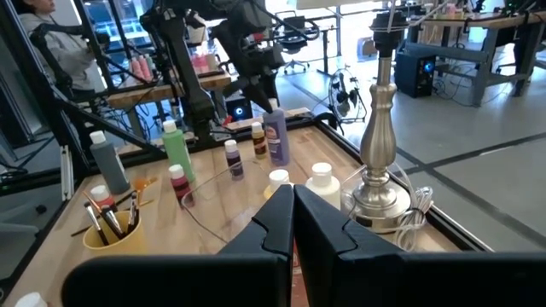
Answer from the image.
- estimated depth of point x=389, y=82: 16.2 in
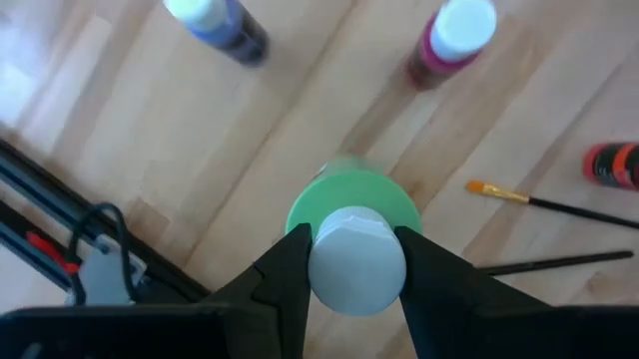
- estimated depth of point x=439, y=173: 10.1 in
